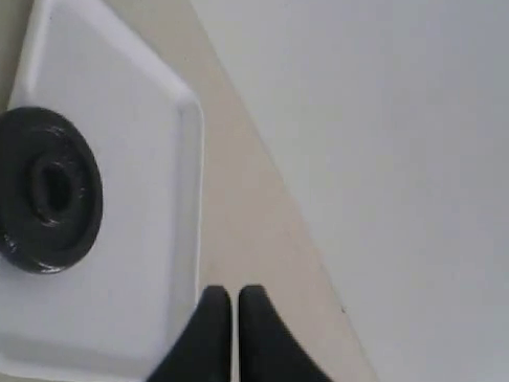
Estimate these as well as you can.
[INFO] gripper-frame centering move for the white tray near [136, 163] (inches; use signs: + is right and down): (-3.0, 2.1)
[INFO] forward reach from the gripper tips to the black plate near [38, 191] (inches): 6.1
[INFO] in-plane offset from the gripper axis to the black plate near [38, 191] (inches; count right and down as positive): (-4.1, 1.1)
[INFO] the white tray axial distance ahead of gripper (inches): 11.0
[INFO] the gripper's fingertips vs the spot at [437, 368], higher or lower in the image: higher
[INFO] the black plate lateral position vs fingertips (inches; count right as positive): -4.1
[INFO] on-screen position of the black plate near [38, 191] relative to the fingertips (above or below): above
